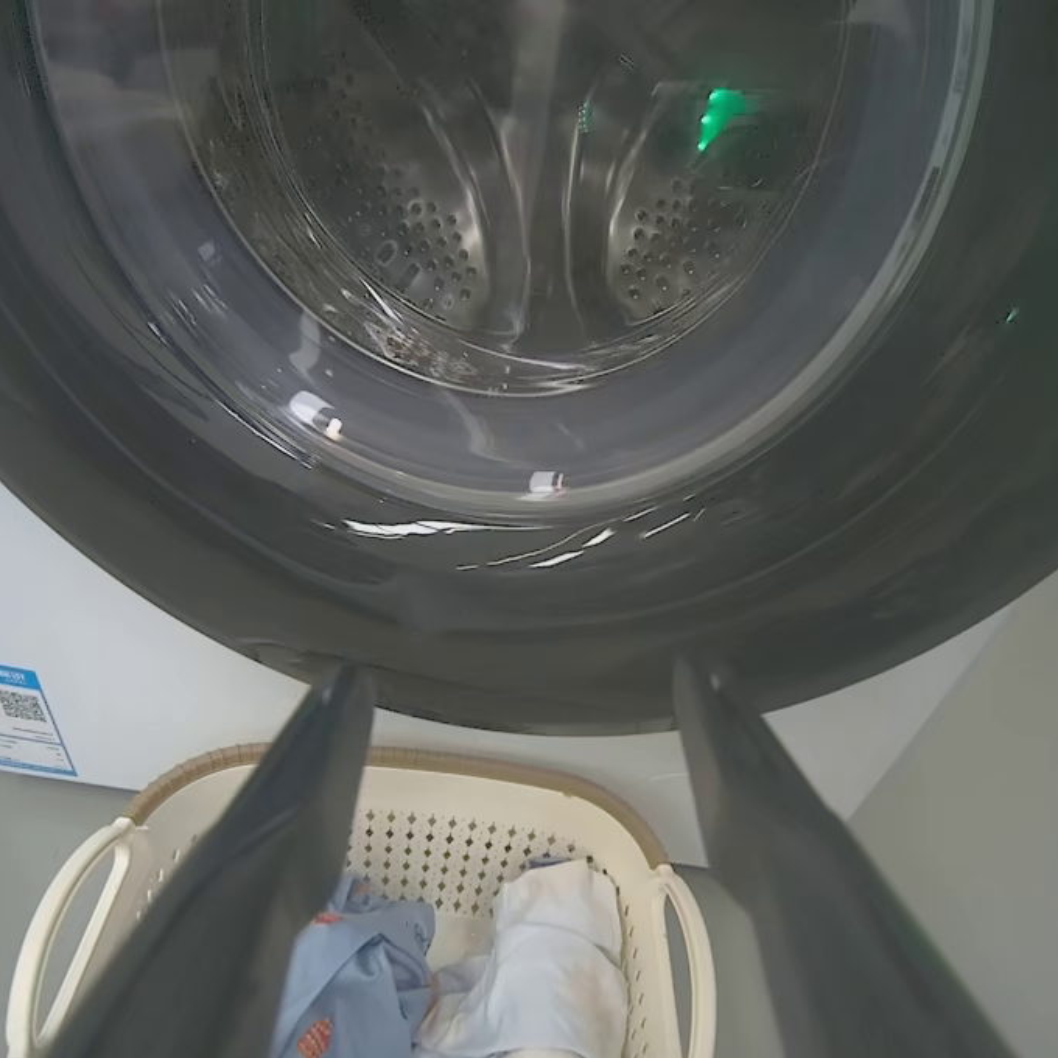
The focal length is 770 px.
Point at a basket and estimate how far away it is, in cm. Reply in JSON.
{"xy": [459, 819], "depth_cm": 45.4}
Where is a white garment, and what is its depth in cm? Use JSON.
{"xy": [528, 1021], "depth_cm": 35.8}
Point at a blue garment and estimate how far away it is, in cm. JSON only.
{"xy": [355, 985], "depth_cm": 34.3}
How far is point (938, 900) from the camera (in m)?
0.56
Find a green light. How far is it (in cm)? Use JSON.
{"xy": [728, 106], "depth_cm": 27.9}
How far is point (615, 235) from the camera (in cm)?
31.7
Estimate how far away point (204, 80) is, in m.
0.28
